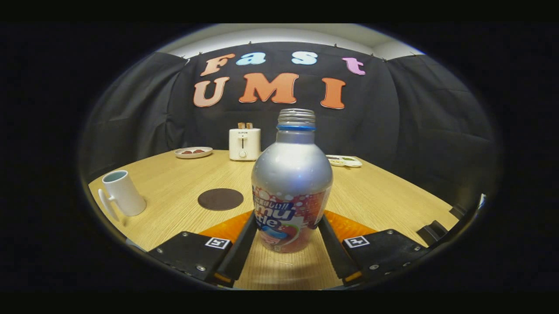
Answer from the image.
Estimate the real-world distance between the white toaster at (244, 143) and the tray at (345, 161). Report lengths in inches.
Roughly 19.2 in in a straight line.
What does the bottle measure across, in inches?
2.5 in wide.
